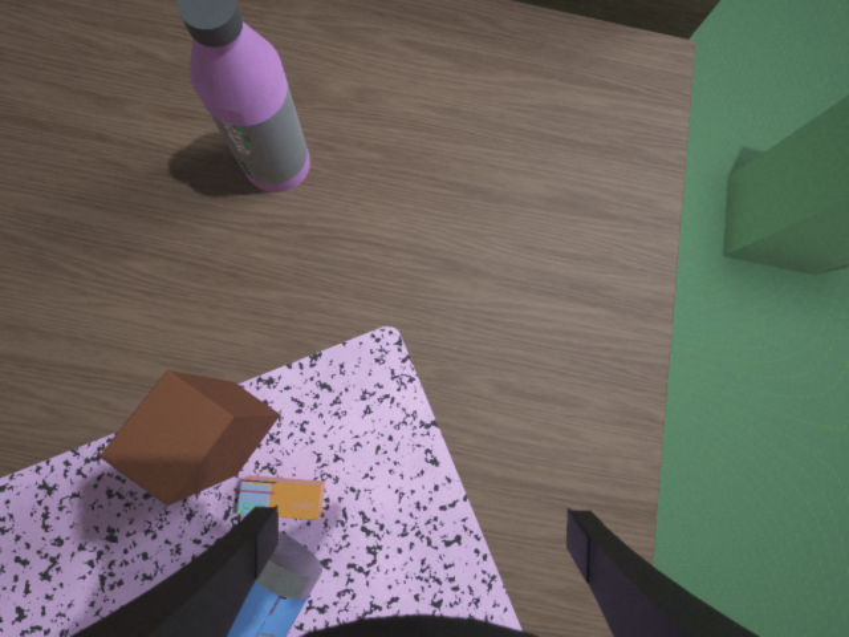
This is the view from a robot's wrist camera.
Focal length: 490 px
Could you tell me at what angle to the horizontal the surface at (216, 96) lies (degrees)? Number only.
65
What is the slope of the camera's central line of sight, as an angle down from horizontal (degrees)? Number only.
79
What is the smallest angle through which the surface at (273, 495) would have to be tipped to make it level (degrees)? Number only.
0
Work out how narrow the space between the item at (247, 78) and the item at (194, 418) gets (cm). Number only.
16.2
